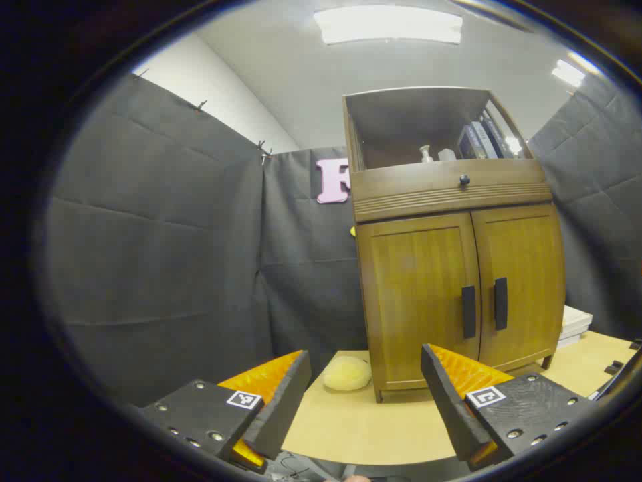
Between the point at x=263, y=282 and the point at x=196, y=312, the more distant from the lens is the point at x=263, y=282.
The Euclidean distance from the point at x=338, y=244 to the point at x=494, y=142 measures 95 cm.
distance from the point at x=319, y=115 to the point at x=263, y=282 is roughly 247 cm
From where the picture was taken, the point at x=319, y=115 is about 239 cm away.
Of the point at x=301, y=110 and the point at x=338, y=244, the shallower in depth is the point at x=338, y=244.
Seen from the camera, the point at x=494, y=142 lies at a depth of 52 cm.
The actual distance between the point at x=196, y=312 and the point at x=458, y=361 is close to 88 cm.
